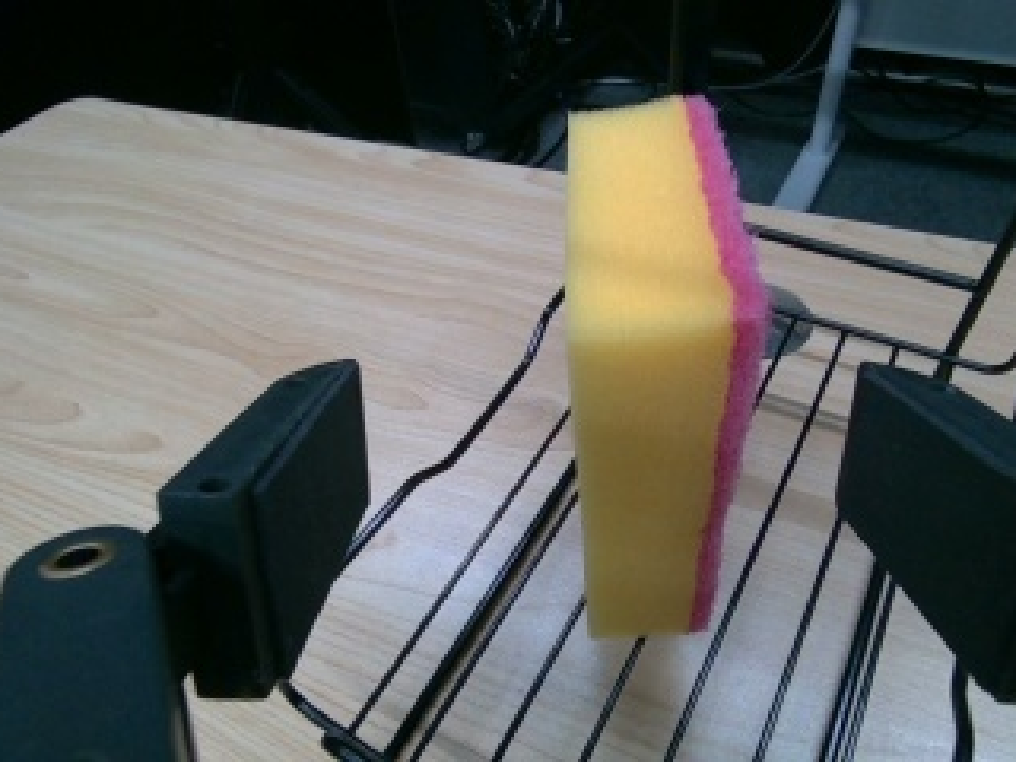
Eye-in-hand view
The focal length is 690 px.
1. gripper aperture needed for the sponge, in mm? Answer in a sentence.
The estimated width of the sponge is 28 mm.
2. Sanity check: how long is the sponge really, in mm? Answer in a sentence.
In real life, the sponge is about 122 mm long.
